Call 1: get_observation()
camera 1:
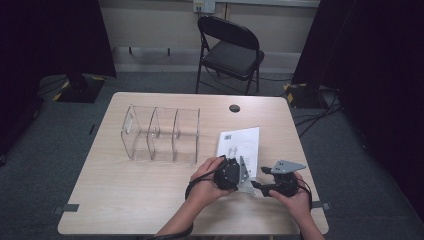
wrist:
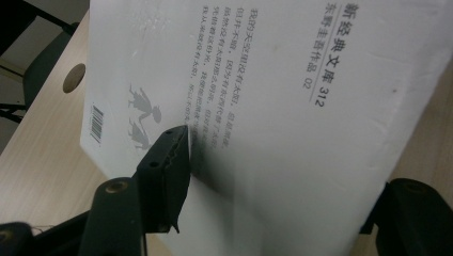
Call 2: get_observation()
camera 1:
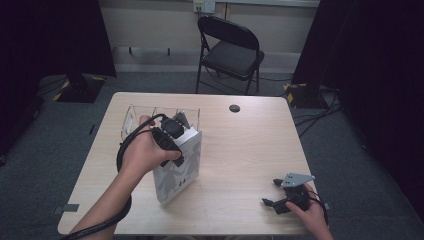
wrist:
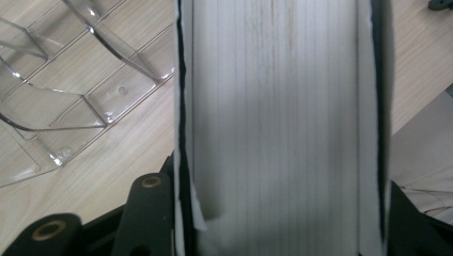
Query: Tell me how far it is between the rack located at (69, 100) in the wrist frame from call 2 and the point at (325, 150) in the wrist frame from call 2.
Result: ~29.1 centimetres
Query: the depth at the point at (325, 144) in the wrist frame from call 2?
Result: ~6.4 centimetres
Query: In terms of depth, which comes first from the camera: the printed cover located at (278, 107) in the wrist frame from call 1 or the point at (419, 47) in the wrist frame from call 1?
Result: the point at (419, 47) in the wrist frame from call 1
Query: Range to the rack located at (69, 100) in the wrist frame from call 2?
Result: ~26.4 centimetres
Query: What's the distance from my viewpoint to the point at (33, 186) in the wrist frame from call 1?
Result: ~28.3 centimetres
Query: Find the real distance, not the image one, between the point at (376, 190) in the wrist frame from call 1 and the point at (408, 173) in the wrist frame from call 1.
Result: ~8.6 centimetres
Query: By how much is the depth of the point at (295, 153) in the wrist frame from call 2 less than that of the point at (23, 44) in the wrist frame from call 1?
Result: 131.7 centimetres
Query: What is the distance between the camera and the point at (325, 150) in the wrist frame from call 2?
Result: ~6.4 centimetres
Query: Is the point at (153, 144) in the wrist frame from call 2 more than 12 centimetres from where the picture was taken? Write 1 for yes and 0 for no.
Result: 1
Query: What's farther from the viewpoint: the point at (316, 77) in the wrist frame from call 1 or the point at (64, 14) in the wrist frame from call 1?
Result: the point at (64, 14) in the wrist frame from call 1
